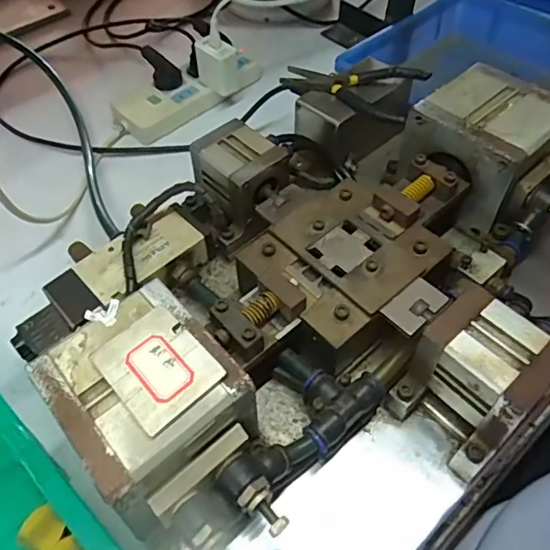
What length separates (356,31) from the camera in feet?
2.36

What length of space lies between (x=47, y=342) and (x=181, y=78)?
377 mm

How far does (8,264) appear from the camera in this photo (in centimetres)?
50.8

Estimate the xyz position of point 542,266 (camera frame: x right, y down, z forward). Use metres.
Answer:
(0.224, -0.009, 0.470)

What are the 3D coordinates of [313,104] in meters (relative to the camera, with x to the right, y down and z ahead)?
(0.034, -0.152, 0.467)

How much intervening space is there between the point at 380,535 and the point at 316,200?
0.31 m

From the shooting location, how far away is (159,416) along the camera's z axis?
10.79 inches

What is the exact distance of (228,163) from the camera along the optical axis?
410 millimetres

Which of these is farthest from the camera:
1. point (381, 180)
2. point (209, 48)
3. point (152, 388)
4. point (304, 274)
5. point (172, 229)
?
point (209, 48)

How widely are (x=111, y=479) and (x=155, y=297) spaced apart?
102 mm

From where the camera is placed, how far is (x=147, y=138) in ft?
1.96

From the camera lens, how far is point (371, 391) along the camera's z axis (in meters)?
0.34

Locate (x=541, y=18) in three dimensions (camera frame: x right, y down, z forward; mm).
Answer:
(330, -319, 662)

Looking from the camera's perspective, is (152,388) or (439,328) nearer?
(152,388)

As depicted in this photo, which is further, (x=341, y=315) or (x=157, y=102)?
(x=157, y=102)

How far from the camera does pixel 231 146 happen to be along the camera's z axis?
0.42m

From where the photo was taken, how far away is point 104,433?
27.2 centimetres

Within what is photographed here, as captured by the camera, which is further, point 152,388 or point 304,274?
point 304,274

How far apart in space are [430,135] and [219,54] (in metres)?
0.28

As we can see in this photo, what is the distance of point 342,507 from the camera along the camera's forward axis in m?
0.51

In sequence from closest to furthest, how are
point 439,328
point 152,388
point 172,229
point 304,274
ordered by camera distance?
point 152,388 < point 439,328 < point 304,274 < point 172,229

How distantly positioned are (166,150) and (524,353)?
1.356ft

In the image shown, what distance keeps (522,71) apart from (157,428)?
59.8cm
